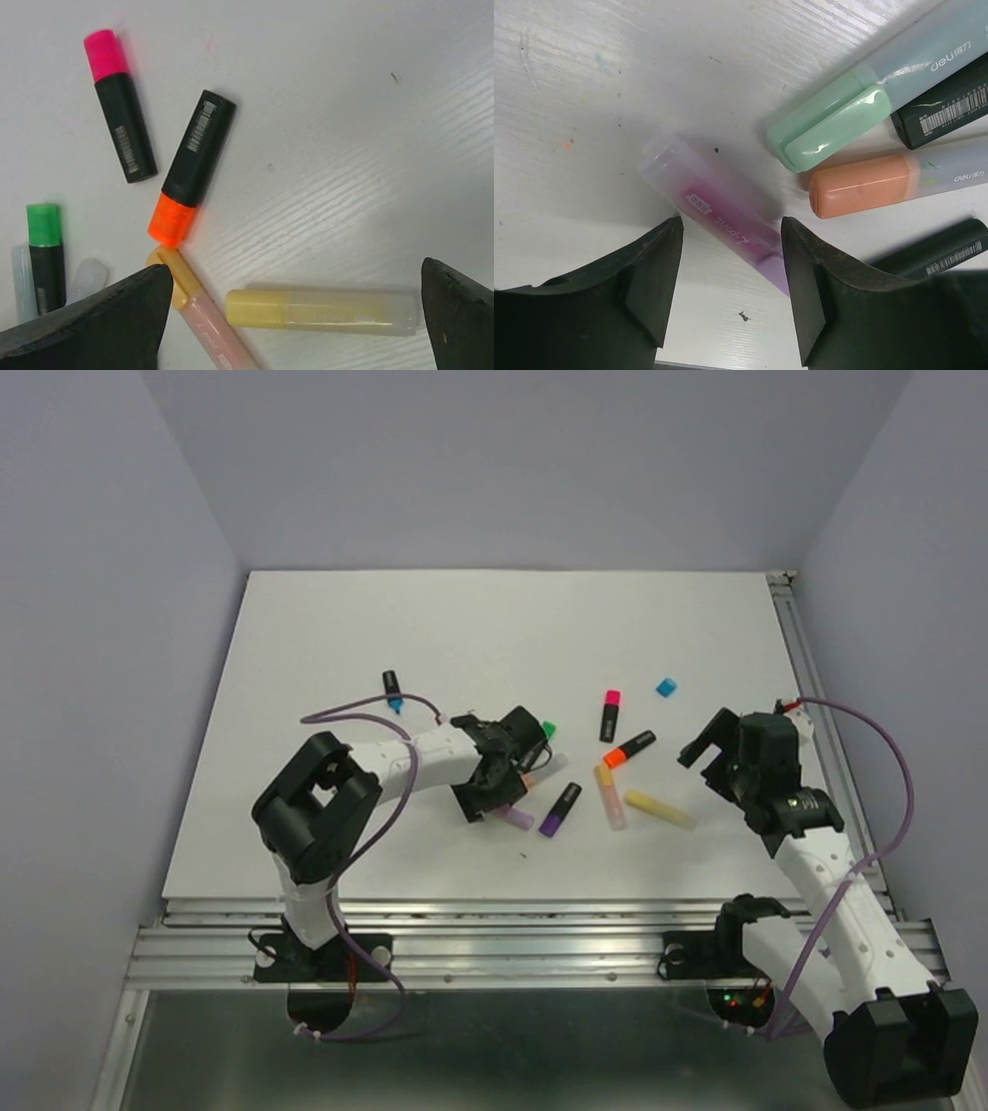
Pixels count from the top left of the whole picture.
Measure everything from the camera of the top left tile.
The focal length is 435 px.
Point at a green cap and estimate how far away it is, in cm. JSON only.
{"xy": [43, 222], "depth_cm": 33.5}
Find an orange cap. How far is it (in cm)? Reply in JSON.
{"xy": [171, 219], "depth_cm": 28.6}
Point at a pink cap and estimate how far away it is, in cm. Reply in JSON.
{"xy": [103, 55], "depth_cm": 29.4}
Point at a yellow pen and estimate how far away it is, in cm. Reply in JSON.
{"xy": [324, 310], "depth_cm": 25.2}
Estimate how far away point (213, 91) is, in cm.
28.1
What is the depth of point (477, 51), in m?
0.220
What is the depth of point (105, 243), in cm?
33.0
